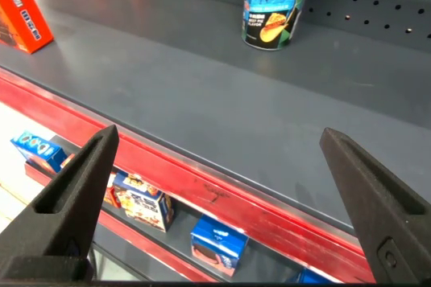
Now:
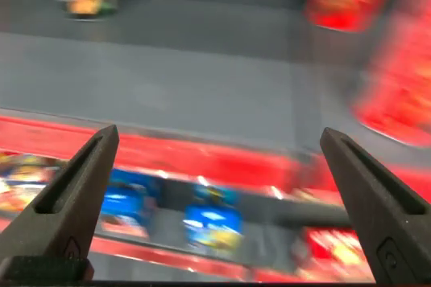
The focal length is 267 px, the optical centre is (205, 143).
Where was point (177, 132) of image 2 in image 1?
hidden
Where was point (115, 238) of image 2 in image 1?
[200, 267]
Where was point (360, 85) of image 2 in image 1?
out of view
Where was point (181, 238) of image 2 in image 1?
out of view
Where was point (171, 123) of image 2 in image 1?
hidden
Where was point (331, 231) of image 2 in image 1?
out of view
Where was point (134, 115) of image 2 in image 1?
[329, 200]
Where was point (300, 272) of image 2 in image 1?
out of view
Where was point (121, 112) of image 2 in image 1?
[312, 191]
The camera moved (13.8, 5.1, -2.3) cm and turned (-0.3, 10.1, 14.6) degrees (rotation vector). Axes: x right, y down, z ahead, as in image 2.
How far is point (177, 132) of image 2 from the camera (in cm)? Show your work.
Same point in image 1: hidden, so can't triangulate
Depth by eye ~ 24.6 cm
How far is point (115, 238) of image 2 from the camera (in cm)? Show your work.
Same point in image 1: (200, 267)
Lens distortion: small
Without the rotation = (200, 267) rotated by (0.3, -10.1, -14.6) degrees = (185, 270)
Parallax in x = 185 - 115 = 70 px
Pixels from centre = 185 - 205 = -20 px
Depth = (focal length * move right - pixels from centre * move ahead) / parallax = (267 * 13.8 - (-20) * (-2.3)) / 70 = (3684.6 - 46) / 70 = 3638.6 / 70 = 52.0 cm
